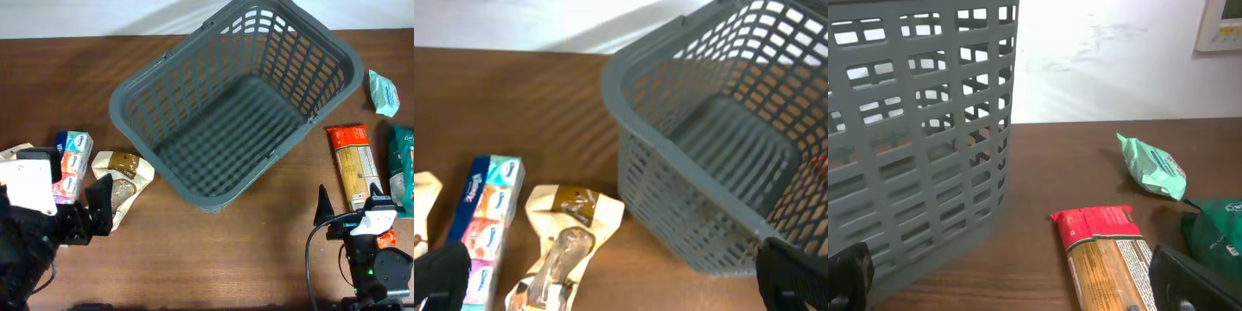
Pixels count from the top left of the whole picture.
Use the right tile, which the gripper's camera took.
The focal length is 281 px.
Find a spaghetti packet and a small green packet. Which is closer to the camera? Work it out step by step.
Spaghetti packet: pixel (1113, 254), depth ≈ 25.7 cm
Small green packet: pixel (1152, 166), depth ≈ 36.9 cm
Depths: 25.7 < 36.9
Closer to the camera: spaghetti packet
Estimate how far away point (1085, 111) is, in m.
0.61
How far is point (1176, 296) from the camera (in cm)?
8.1
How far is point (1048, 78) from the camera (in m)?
0.58
